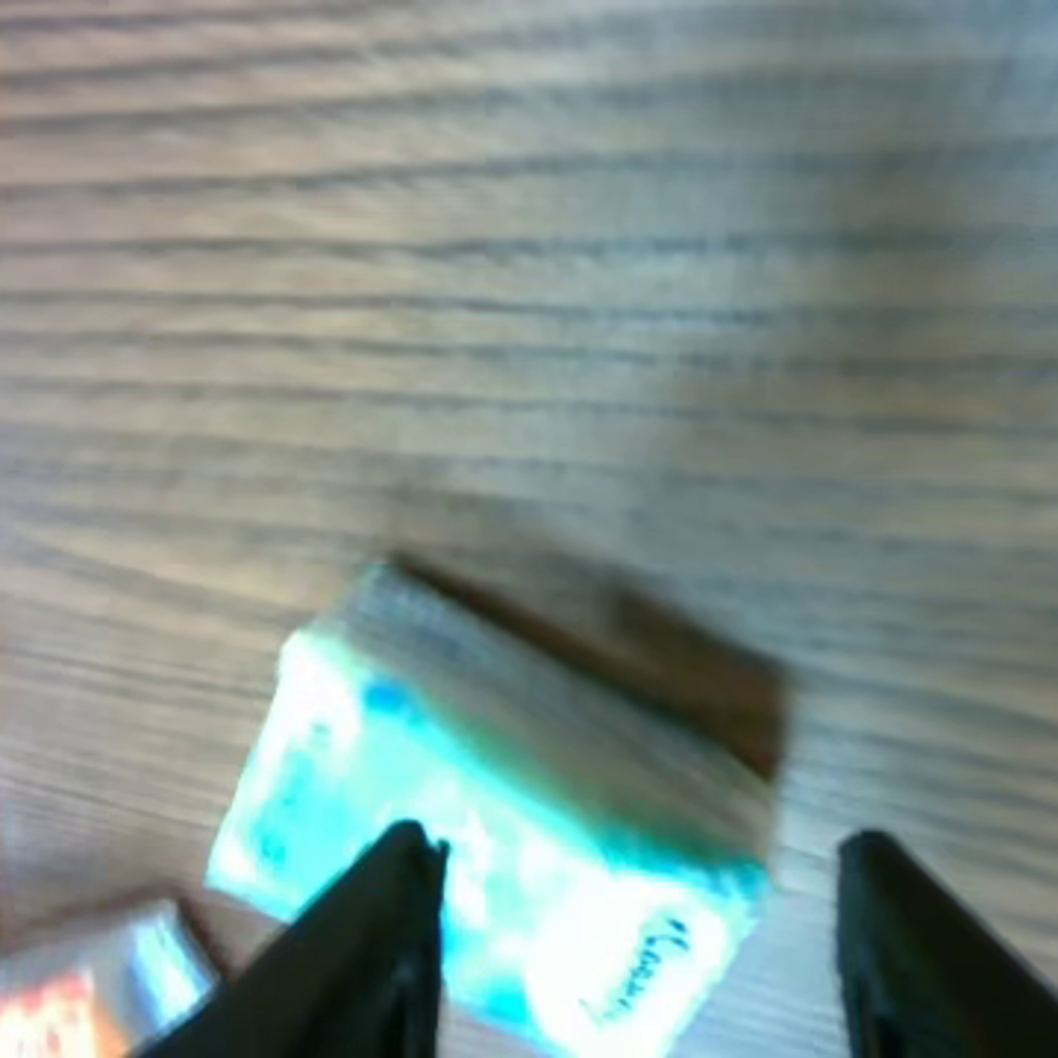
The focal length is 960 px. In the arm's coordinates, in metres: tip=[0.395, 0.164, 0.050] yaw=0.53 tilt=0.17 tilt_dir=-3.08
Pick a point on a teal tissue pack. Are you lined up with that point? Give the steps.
Teal tissue pack: at (442, 730)
Going straight down, the gripper lands at: (720, 627)
Error right in the image ~ -0.034 m
Error up in the image ~ -0.005 m
Image right, in the arm's axes = (cos(yaw), sin(yaw)) = (cos(0.53), sin(0.53)) = (0.863, 0.506)
Image up, in the arm's axes = (-sin(yaw), cos(yaw)) = (-0.506, 0.863)
Move = error right * image right + error up * image up = -0.034 * (0.863, 0.506) + (-0.005) * (-0.506, 0.863) = (-0.027, -0.022) m
Target = tip + move = (0.395, 0.164) + (-0.027, -0.022) = (0.368, 0.142) m
Length of the move = sqrt((-0.027)**2 + (-0.022)**2) = 0.035 m
Lined up (within 0.02 m)? 0.035 >= 0.02, so no
